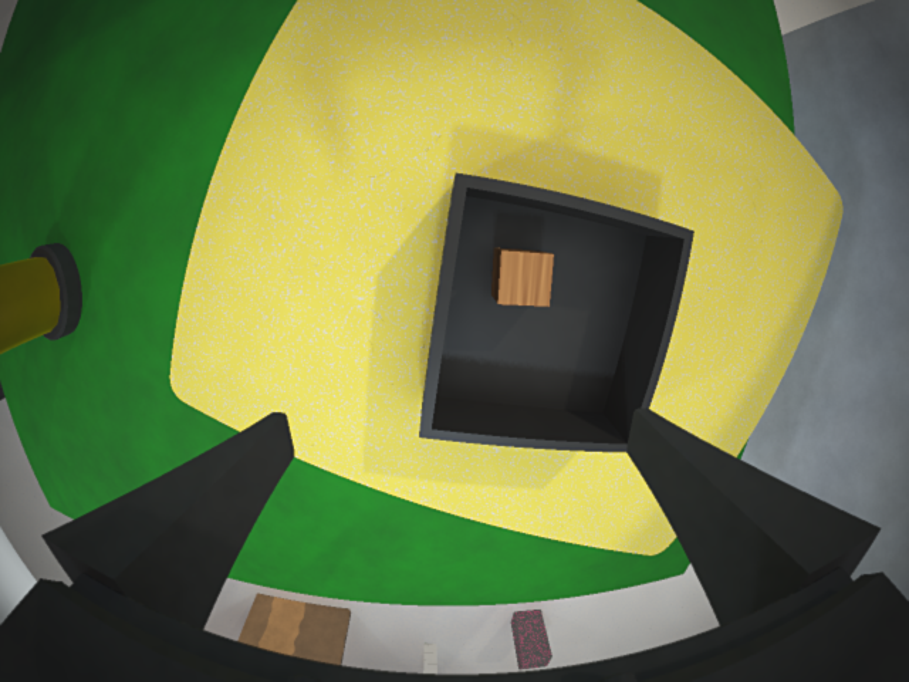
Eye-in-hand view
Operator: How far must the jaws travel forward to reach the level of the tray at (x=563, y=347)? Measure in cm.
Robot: About 13.6 centimeters.
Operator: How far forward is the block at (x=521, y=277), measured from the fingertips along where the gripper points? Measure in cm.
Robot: About 10.5 centimeters.
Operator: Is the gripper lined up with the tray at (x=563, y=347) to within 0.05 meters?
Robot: No.
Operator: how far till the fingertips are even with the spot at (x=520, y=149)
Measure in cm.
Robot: About 13.6 centimeters.
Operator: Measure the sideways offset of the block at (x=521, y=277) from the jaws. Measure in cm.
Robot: Right 3.3 centimeters.
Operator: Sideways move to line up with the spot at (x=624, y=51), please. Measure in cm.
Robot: Right 11.2 centimeters.
